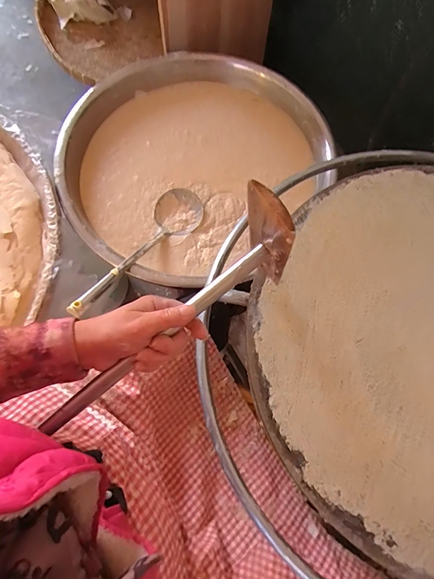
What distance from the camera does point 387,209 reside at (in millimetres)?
565

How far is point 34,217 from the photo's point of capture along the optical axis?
29.03 inches

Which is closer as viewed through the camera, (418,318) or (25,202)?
(418,318)

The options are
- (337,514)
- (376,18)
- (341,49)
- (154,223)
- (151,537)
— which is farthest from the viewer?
(341,49)

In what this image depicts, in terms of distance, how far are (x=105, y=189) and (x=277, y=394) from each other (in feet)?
1.988

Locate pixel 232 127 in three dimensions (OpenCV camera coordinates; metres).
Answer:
(0.037, -0.391, 0.866)

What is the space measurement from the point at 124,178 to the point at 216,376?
0.503 metres

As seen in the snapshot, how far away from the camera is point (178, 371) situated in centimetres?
57.0

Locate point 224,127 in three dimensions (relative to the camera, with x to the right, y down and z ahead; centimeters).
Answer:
(1.7, -38.9, 86.4)

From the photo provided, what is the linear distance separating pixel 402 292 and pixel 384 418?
0.181 meters

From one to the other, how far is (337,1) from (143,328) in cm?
112.7

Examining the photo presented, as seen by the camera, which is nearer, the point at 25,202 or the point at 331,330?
the point at 331,330

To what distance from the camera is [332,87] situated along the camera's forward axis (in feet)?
3.880

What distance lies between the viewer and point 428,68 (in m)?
0.884

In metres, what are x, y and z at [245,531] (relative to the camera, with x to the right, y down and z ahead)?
(0.042, 0.356, 0.529)

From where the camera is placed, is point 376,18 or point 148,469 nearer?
point 148,469

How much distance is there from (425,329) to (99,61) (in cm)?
122.4

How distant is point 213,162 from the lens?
0.843m

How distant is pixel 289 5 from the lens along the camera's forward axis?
1124 millimetres

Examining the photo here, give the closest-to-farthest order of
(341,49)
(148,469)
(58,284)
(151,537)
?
(151,537) → (148,469) → (58,284) → (341,49)

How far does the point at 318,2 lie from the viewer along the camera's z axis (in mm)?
1043

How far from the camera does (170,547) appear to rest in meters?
0.392
